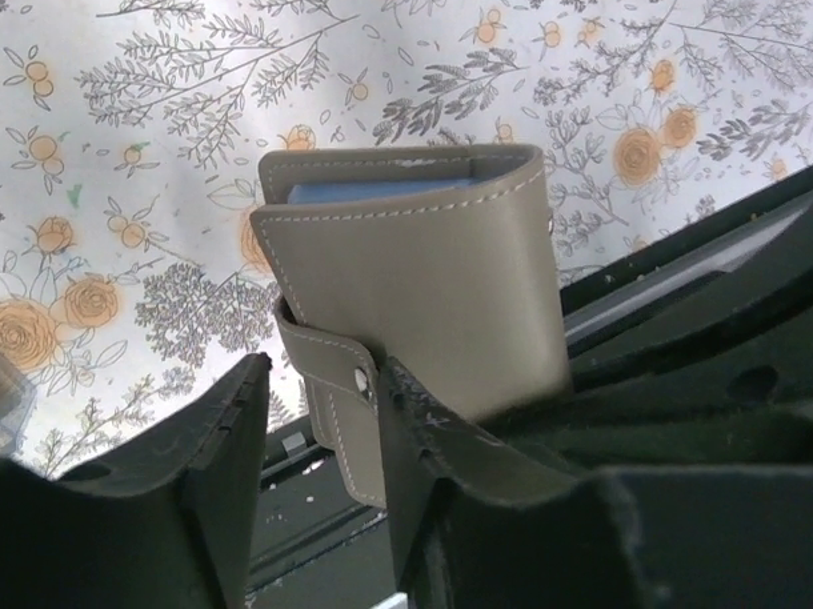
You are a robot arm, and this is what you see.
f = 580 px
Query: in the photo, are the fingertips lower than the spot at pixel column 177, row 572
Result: no
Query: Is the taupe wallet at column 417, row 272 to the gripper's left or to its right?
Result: right
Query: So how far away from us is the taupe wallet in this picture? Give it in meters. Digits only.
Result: 0.126
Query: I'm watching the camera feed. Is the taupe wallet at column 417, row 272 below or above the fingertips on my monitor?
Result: above
